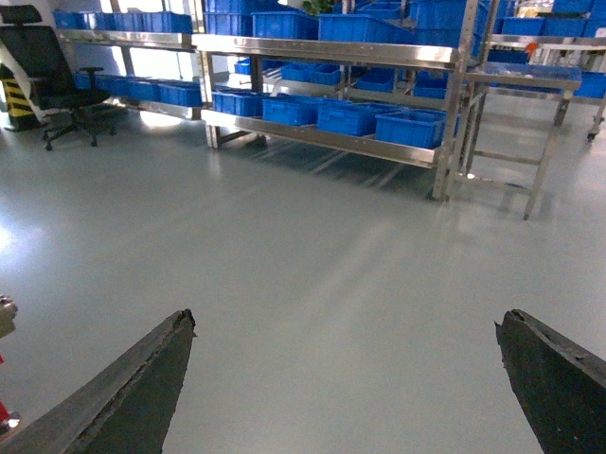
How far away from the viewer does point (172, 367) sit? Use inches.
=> 3.4
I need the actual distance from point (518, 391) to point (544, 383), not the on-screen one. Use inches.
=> 0.4
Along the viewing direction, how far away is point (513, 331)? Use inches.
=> 3.7
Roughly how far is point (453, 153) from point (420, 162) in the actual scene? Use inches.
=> 12.6
